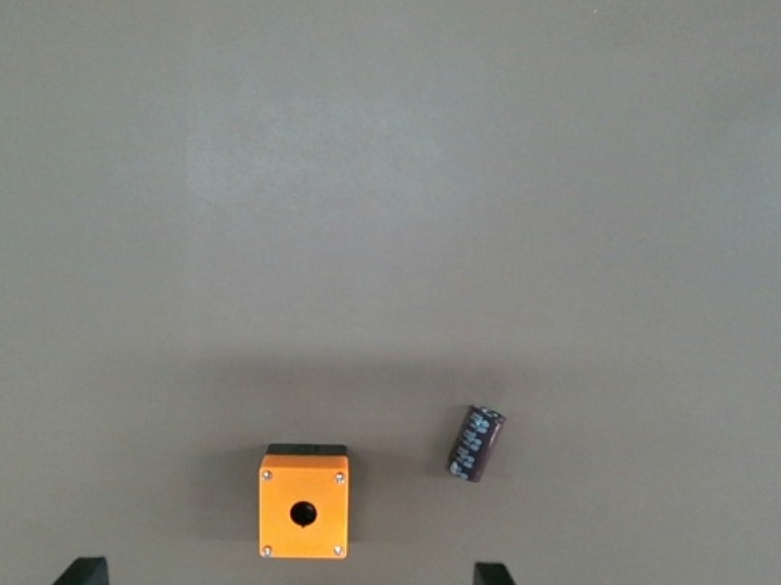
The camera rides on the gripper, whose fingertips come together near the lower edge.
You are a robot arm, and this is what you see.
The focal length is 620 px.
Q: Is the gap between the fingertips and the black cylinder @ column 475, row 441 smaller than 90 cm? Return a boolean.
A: True
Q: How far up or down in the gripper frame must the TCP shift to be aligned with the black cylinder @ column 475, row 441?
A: Down: 5.9 cm
